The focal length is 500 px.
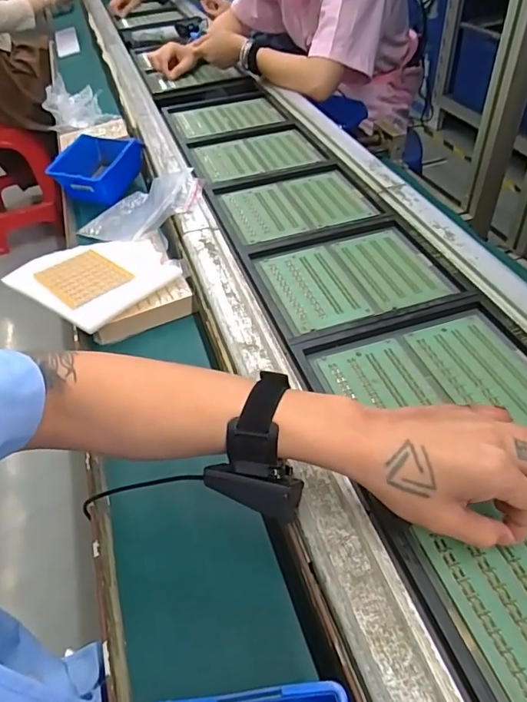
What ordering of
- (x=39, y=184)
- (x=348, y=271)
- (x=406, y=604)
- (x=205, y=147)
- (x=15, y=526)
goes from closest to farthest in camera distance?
(x=406, y=604)
(x=348, y=271)
(x=205, y=147)
(x=15, y=526)
(x=39, y=184)

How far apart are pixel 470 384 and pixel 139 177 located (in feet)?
2.236

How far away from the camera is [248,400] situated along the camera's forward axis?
34.3 cm

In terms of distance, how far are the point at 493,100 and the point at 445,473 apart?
67.5 cm

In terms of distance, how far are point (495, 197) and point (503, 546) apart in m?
0.620

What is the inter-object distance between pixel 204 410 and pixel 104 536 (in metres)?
0.167

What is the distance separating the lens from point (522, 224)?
0.760m

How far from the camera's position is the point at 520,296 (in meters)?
0.526

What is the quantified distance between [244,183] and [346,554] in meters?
0.563

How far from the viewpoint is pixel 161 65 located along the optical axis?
108.8 centimetres

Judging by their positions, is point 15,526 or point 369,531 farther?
point 15,526

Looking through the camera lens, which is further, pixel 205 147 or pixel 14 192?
pixel 14 192

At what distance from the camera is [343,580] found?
33.2cm

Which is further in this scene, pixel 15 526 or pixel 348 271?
pixel 15 526

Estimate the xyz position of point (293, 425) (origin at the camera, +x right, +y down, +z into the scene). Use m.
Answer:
(0.020, 0.050, 0.331)

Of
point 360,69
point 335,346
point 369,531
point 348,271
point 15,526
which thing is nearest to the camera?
point 369,531

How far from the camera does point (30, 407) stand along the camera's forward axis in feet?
1.039

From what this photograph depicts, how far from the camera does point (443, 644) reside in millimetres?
310

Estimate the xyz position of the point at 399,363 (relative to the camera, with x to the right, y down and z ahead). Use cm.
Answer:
(13.1, 1.2, 47.7)

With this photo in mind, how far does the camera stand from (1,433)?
301mm

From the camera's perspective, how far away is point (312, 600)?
0.340 metres

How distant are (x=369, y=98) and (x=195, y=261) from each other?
0.824 meters

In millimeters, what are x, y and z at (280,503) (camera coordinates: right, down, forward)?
(12, 107, 351)
